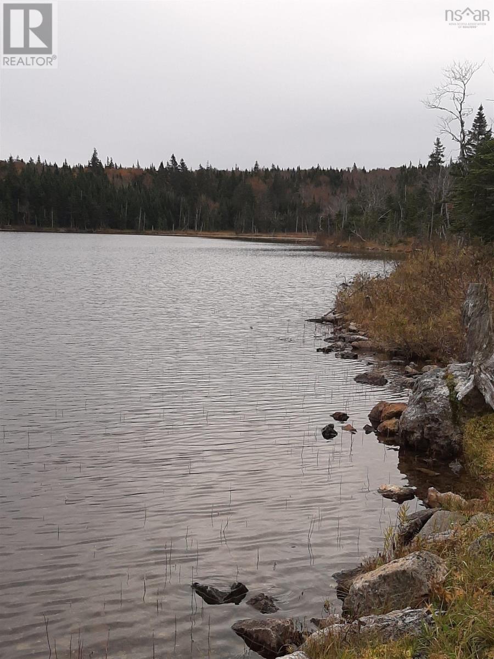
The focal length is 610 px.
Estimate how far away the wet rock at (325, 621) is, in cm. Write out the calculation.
Edges: (311, 623), (341, 619)
True span ≈ 29.9 cm
Span in the image = √((341 − 311)² + (623 − 619)²) = 30 px
Distance from the camera = focal length × true span ÷ span in the image = 610 × 29.9 ÷ 30 = 608.0 cm
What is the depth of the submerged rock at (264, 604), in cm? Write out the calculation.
Edges: (252, 596), (276, 611)
True span ≈ 32.3 cm
Span in the image = √((276 − 252)² + (611 − 596)²) = 28 px
Distance from the camera = focal length × true span ÷ span in the image = 610 × 32.3 ÷ 28 = 703.7 cm
